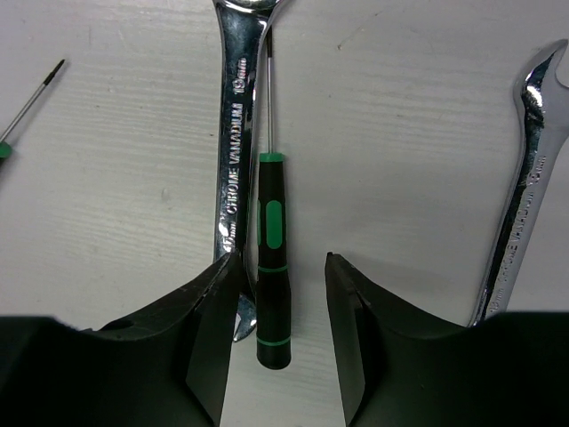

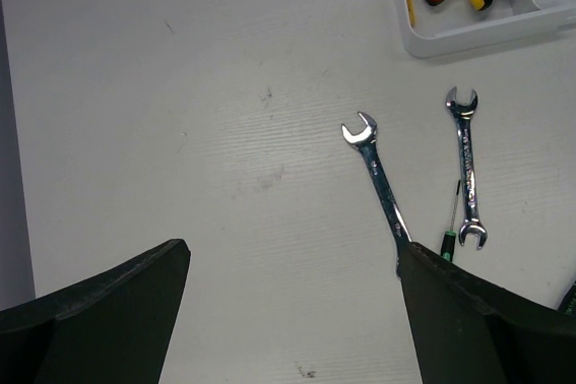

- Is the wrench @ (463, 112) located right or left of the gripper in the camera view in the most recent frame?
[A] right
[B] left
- A
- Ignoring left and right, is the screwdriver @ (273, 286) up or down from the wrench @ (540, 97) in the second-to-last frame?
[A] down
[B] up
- A
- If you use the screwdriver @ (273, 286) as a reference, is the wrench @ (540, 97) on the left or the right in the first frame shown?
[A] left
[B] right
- B
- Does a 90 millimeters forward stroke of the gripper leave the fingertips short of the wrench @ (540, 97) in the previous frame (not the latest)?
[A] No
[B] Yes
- A
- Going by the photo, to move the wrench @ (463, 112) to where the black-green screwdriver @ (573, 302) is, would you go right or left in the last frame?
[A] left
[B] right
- B
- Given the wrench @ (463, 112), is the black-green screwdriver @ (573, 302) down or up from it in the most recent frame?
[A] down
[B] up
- A
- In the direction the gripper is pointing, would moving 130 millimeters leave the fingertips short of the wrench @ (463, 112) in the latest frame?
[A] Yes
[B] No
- A
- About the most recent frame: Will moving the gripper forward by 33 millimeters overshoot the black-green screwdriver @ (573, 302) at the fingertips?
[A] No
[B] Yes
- A
